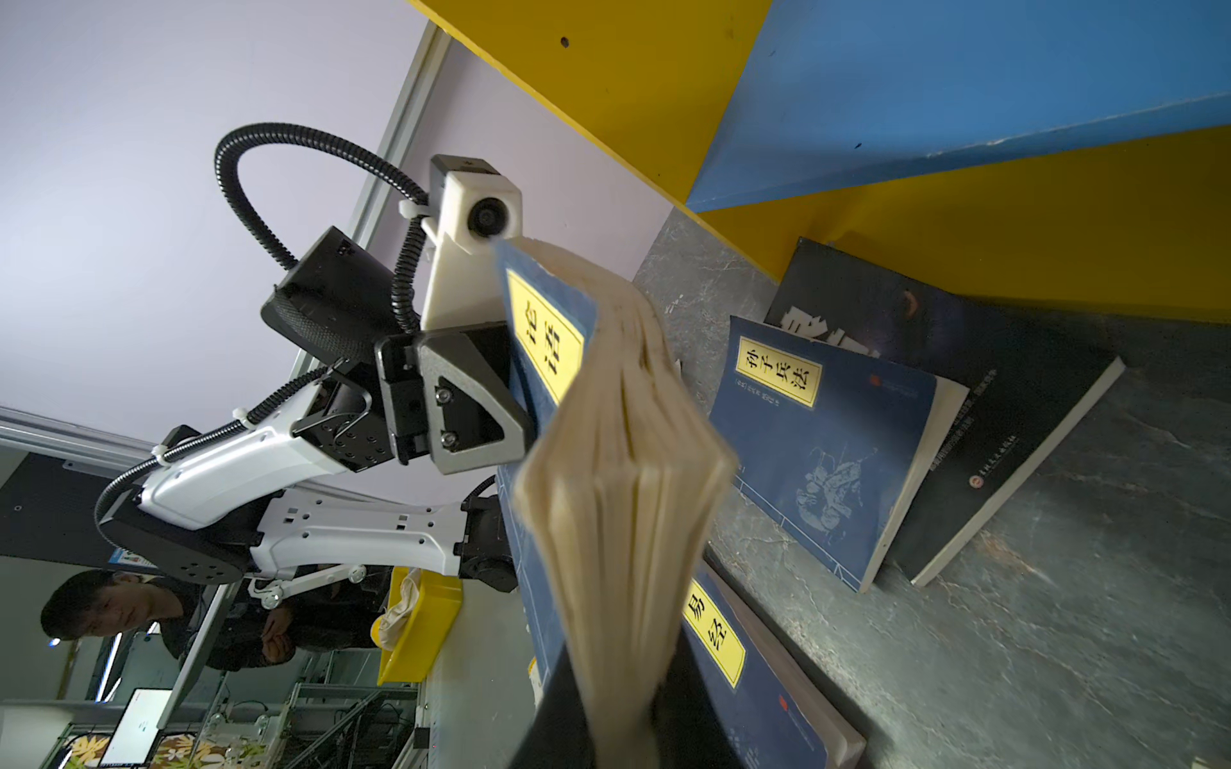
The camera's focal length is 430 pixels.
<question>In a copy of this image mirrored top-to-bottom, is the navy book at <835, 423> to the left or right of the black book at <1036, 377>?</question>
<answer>Left.</answer>
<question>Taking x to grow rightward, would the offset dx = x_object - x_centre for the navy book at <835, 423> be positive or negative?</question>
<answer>Positive.</answer>
